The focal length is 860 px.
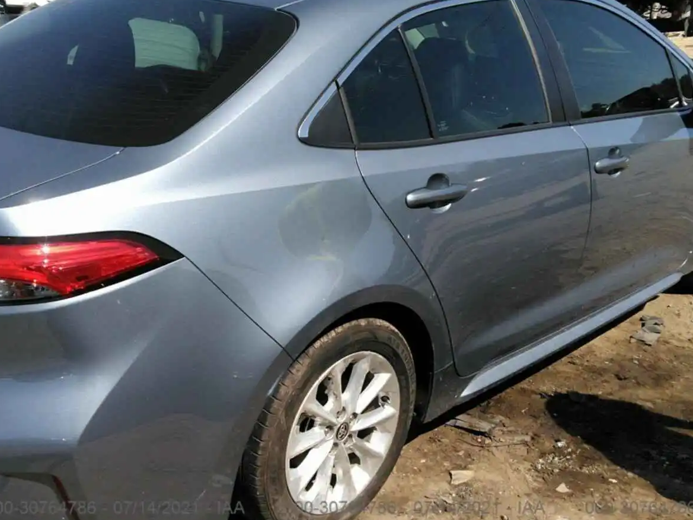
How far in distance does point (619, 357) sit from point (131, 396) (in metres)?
2.84

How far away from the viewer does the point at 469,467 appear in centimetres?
322

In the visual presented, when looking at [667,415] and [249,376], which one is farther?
[667,415]

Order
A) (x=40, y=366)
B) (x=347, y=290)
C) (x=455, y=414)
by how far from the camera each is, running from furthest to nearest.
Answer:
1. (x=455, y=414)
2. (x=347, y=290)
3. (x=40, y=366)

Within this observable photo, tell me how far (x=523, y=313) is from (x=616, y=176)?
0.71 metres

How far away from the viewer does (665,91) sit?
13.2 feet

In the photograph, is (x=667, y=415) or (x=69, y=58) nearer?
(x=69, y=58)

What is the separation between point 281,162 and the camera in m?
2.32

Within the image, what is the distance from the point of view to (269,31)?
254 centimetres

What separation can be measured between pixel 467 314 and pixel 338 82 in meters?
0.91

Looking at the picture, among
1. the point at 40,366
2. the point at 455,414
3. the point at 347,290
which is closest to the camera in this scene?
the point at 40,366

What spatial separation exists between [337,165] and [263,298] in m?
0.47

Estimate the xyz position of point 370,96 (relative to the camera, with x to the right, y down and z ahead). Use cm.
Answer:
(7, -49, 263)

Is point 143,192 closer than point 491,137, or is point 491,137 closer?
point 143,192

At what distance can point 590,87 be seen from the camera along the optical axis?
11.6 ft

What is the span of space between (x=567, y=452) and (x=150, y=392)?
1906mm

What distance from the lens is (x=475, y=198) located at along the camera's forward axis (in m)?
2.83

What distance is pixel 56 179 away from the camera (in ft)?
6.55

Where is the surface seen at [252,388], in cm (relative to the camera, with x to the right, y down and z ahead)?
(-25, 33, 223)

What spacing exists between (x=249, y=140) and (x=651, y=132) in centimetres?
214

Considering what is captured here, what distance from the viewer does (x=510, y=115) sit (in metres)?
3.12

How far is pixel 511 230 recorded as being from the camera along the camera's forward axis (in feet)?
9.83

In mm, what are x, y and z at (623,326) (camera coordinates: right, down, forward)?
(1414, 344, 4557)
